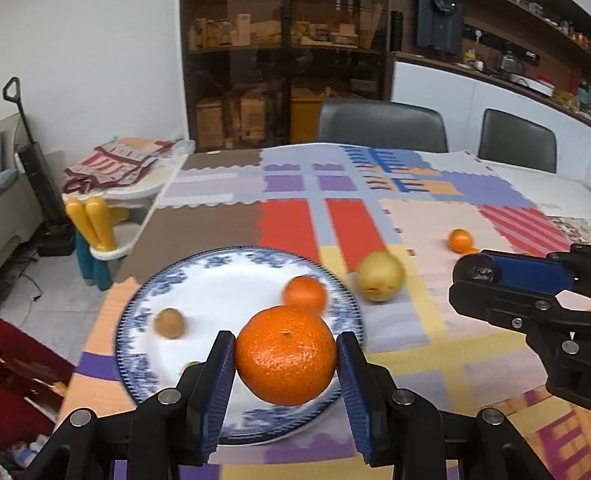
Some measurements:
In the comparison between the spot at [129, 102] and the spot at [394, 29], the closer to the camera is the spot at [394, 29].
In the comparison between the spot at [81, 48] and the spot at [366, 425], the closer to the camera is the spot at [366, 425].
In the comparison between the spot at [95, 293] and the spot at [159, 471], the closer to the camera is the spot at [159, 471].
The vector from the spot at [427, 379] to the spot at [394, 29] has a length of 1.455 meters.
The spot at [427, 379] has a depth from the camera of 0.218 meters.
